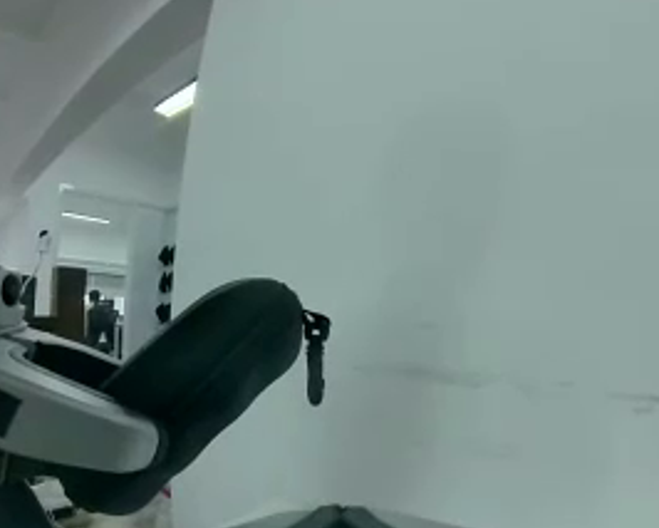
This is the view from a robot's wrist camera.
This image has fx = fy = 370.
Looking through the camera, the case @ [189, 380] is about 0.160 metres away.
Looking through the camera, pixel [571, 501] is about 0.346 metres away.
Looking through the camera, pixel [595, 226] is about 0.395 metres away.
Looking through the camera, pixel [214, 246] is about 0.800 metres away.
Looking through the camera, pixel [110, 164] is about 3.692 metres away.
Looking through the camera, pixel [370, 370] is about 0.540 metres away.
